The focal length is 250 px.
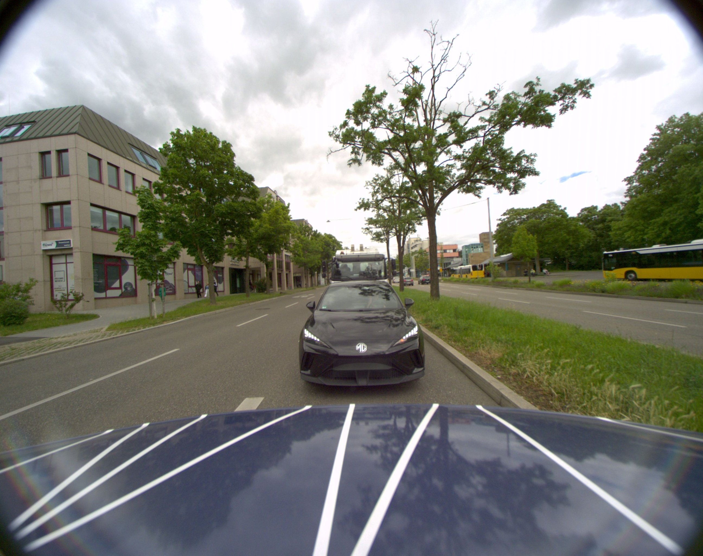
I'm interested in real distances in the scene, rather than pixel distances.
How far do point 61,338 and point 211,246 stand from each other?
813 cm

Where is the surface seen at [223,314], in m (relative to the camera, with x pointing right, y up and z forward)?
(-7.11, -1.83, 13.53)

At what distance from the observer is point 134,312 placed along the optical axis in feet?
50.1

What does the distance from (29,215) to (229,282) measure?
16473 mm

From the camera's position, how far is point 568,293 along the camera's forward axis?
17.5m

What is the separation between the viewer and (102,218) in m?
16.9

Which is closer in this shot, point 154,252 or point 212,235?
point 154,252

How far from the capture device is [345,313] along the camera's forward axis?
5.43 meters

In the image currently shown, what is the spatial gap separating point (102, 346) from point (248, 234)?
43.1ft

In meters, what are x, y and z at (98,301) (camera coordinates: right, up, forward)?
(-17.03, -1.36, 16.56)

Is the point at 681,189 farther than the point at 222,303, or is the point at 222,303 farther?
the point at 681,189

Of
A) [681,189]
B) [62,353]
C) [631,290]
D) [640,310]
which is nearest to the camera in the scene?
[62,353]

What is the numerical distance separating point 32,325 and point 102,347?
9.27 metres

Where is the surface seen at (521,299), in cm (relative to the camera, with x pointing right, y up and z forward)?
(1061, -114, 1550)

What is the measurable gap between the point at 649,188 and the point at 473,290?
19.7 metres

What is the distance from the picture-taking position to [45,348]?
24.2 ft

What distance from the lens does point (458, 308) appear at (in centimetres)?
887

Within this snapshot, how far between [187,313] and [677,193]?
41097 millimetres

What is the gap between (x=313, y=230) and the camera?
51.0 meters

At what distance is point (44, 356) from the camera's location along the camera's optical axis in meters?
6.19

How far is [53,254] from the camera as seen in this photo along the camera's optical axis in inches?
619

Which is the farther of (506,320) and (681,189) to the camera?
(681,189)

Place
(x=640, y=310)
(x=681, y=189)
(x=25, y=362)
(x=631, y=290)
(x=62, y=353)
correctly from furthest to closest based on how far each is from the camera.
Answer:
(x=681, y=189)
(x=631, y=290)
(x=640, y=310)
(x=62, y=353)
(x=25, y=362)
